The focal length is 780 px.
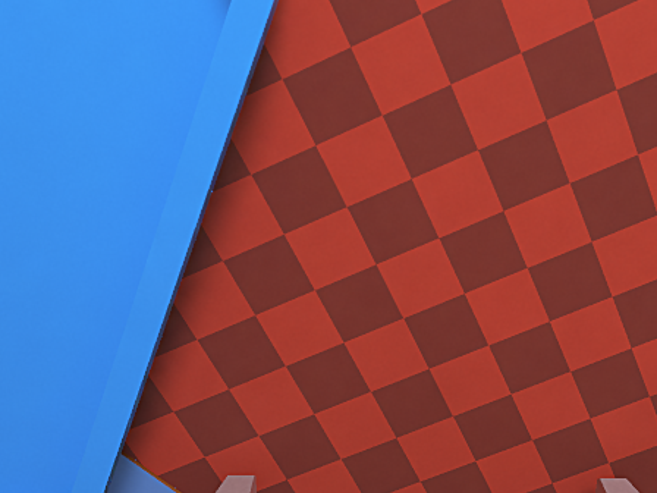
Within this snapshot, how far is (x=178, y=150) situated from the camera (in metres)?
0.12

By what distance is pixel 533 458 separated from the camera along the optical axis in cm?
14.7

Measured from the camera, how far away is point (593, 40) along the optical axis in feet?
0.37

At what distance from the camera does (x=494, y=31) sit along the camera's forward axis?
114 mm

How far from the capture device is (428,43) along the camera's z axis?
0.12m

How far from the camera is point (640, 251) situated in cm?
12.8

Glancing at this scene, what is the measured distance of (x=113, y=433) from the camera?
0.424ft

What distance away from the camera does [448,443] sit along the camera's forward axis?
0.478 feet

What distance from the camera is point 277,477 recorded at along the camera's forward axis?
0.15 m

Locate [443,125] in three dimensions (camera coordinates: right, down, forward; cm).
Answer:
(1.8, -1.9, 12.0)
